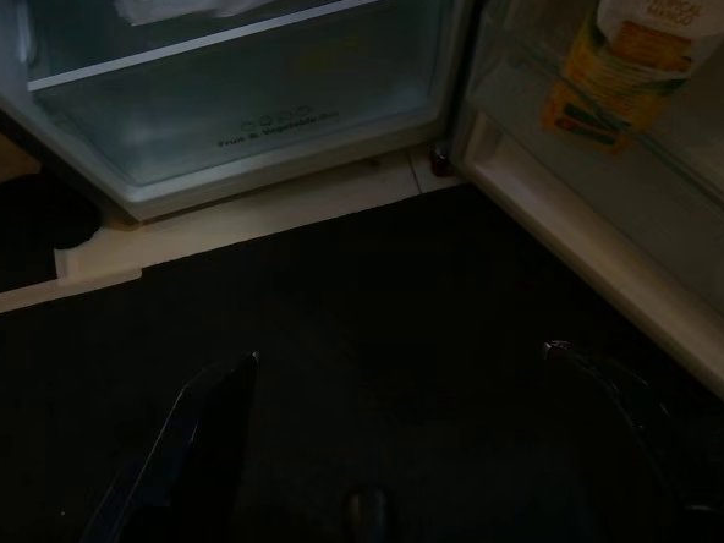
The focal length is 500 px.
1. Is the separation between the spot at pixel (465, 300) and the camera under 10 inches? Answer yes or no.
No.
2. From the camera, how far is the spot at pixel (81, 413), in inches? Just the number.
21
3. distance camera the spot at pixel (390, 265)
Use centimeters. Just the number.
57
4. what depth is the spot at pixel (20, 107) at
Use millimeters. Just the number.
376
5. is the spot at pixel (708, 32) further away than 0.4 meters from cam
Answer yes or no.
No.
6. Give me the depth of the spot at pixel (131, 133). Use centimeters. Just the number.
48
